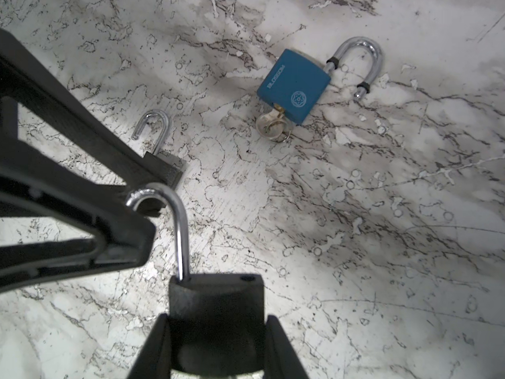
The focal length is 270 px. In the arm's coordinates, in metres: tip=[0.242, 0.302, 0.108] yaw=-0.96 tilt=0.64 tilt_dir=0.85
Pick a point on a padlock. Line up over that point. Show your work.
Padlock: pixel (216, 303)
Going straight down, the gripper lands at: (219, 331)
Offset right in the image ≈ 0.001 m
Offset up in the image ≈ 0.012 m
Image right, in the arm's axes = (cos(yaw), sin(yaw)) = (cos(-0.96), sin(-0.96)) = (0.574, -0.819)
Image up, in the arm's axes = (-sin(yaw), cos(yaw)) = (0.819, 0.574)
Move = offset right × image right + offset up × image up = 0.001 × (0.574, -0.819) + 0.012 × (0.819, 0.574) = (0.010, 0.006) m
Goal = tip + move = (0.242, 0.302) + (0.010, 0.006) = (0.252, 0.308) m
Distance to move = √(0.010² + 0.006²) = 0.012 m
Lined up to begin with (within 0.02 m)? 0.012 < 0.02, so yes
